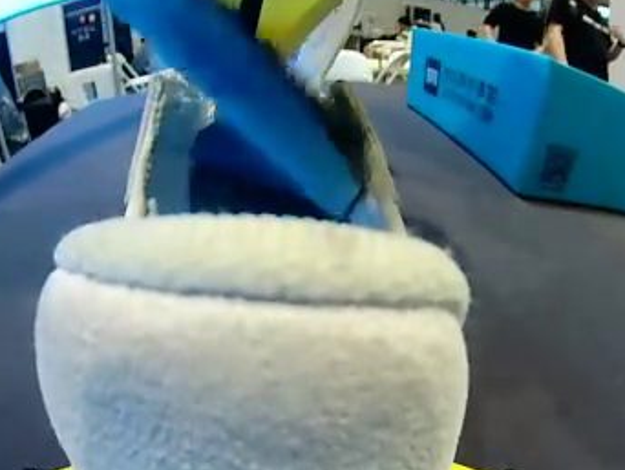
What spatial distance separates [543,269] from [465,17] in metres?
6.73

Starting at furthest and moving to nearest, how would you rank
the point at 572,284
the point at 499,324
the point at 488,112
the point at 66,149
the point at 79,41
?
the point at 79,41
the point at 66,149
the point at 488,112
the point at 572,284
the point at 499,324

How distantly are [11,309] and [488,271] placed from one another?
0.31 metres

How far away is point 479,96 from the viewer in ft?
1.31

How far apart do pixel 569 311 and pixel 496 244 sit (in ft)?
0.25

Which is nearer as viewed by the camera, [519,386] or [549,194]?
[519,386]

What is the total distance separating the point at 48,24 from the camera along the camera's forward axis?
3.24m

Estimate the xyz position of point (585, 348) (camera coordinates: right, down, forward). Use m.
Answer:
(0.163, 0.055, 0.177)

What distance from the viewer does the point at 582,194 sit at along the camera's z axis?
34.1 centimetres

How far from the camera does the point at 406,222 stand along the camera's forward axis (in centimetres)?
27.9

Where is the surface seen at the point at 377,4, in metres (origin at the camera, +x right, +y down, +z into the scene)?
(1.116, -3.775, 5.386)

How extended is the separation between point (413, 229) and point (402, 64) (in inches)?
100.21

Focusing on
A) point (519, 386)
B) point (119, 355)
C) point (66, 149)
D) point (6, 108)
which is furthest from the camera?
point (6, 108)

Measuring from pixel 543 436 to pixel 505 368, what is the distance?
4.1cm

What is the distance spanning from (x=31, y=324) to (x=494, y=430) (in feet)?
0.81

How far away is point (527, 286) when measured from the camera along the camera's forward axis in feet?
0.73

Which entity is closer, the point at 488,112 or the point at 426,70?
the point at 488,112

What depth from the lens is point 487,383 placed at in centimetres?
15.8

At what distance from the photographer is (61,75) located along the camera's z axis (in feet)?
11.96

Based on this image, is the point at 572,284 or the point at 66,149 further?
the point at 66,149

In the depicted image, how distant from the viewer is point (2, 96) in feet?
4.90

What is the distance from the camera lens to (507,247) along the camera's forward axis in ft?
0.86

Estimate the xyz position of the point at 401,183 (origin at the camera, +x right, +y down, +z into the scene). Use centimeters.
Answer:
(7.9, -4.8, 34.0)
